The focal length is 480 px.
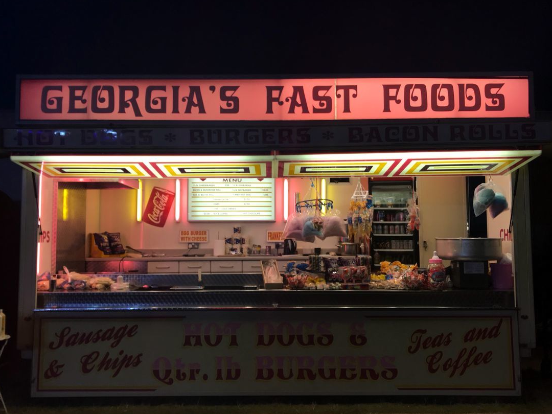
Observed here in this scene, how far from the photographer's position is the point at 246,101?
5297mm

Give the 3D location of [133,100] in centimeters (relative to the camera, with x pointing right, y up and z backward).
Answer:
(-158, 118, -527)

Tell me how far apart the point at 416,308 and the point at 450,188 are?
561 cm

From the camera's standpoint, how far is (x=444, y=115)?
5287 millimetres

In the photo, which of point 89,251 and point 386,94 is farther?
point 89,251

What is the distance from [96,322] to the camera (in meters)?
5.15

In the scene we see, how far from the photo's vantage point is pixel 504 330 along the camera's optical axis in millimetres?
5192

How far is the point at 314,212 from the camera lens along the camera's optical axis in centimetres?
632

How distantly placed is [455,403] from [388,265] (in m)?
1.72

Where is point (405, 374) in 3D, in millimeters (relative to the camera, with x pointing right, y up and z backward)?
(1391, -1804, -5157)

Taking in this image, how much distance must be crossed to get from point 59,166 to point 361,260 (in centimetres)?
363

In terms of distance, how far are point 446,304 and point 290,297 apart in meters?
1.72

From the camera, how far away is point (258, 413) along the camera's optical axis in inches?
193

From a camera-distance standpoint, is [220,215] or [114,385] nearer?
[114,385]

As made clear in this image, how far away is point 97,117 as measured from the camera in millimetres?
5273

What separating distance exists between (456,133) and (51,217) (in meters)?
4.80

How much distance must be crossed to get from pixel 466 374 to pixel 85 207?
22.1 ft

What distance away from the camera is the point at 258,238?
9.92 meters

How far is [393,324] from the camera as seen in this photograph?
5.19 m

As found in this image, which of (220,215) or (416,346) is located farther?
(220,215)

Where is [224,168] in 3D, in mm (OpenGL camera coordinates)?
(-594, 446, -5511)
